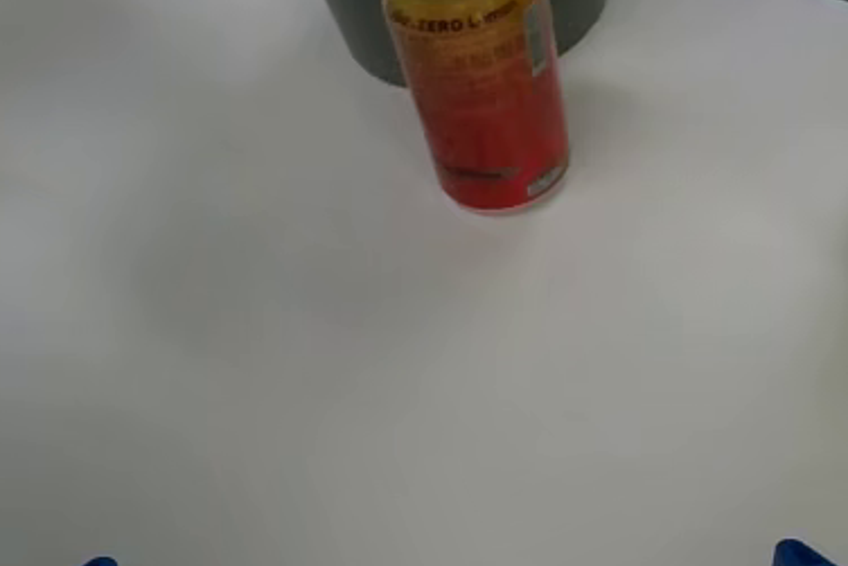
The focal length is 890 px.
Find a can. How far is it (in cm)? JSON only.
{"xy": [470, 12], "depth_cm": 33.2}
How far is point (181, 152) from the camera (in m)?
0.51
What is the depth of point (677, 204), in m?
0.40
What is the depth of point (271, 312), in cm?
41.6
